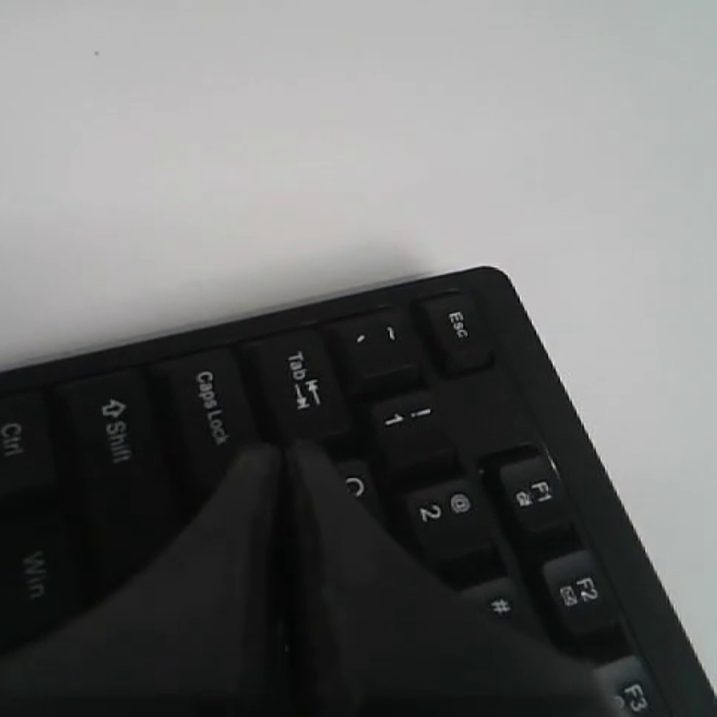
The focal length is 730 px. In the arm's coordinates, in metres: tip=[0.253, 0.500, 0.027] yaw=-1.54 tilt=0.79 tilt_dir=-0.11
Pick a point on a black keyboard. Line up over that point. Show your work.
Black keyboard: pixel (29, 486)
Going straight down, the gripper lands at: (250, 562)
Gap right in the picture ~ -0.044 m
Gap up in the picture ~ 0.010 m
Picture right, in the arm's axes = (cos(yaw), sin(yaw)) = (cos(-1.54), sin(-1.54)) = (0.031, -1.000)
Picture up, in the arm's axes = (-sin(yaw), cos(yaw)) = (1.000, 0.031)
Move = gap right * picture right + gap up * picture up = -0.044 * (0.031, -1.000) + 0.010 * (1.000, 0.031) = (0.009, 0.044) m
Target = tip + move = (0.253, 0.500) + (0.009, 0.044) = (0.262, 0.544) m
Distance to move = sqrt(0.009**2 + 0.044**2) = 0.045 m
Lined up already (within 0.02 m)? 0.045 >= 0.02, so no
